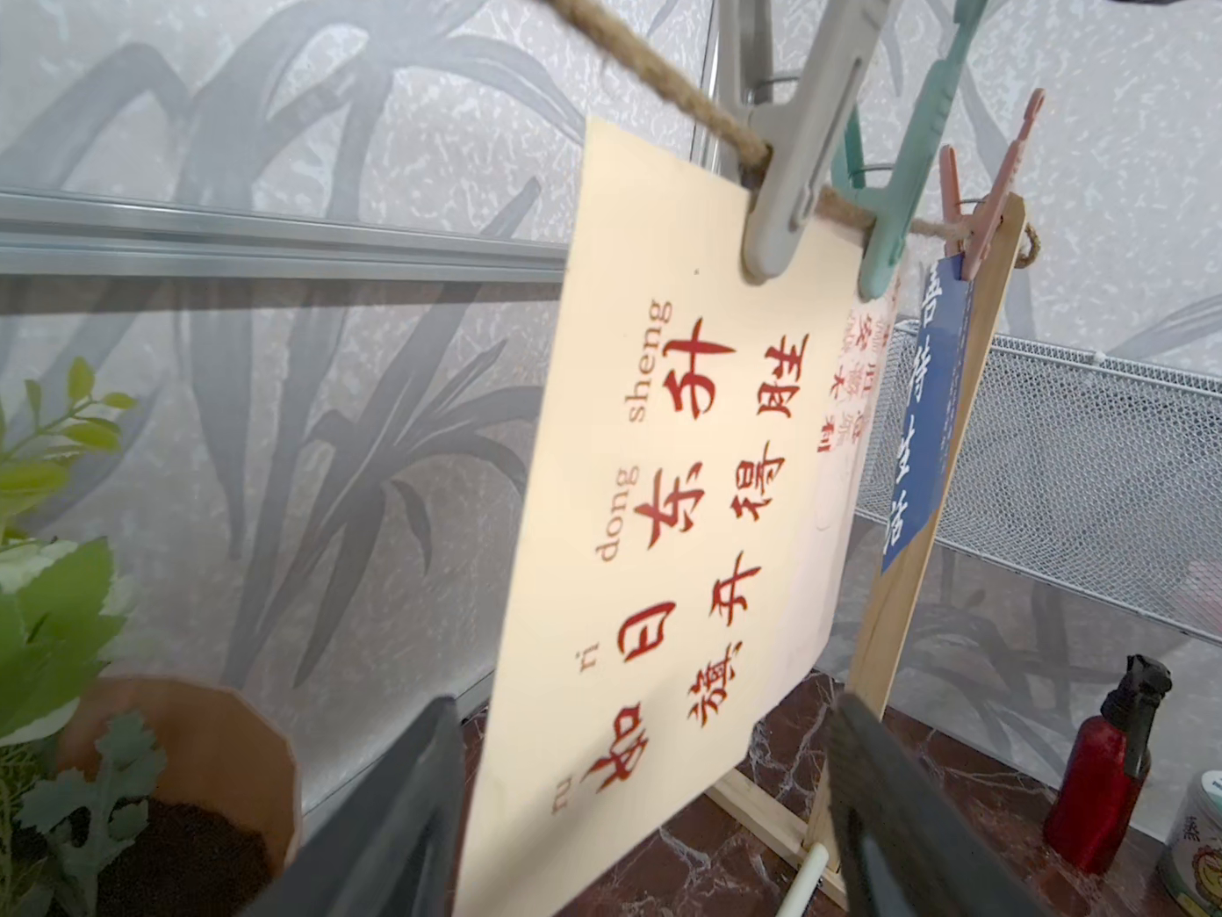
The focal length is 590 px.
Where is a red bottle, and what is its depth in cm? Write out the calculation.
Position in the image: (1107, 772)
Edge pixels: (1071, 863), (1148, 658)
Span in pixels = √((1148 − 1071)² + (863 − 658)²) = 219 px
Real span ≈ 18.0 cm
Distance = focal length × real span / span in pixels = 590 × 18.0 / 219 = 48.5 cm
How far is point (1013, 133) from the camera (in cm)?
58.2
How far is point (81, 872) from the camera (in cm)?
24.0
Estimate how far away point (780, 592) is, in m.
0.18
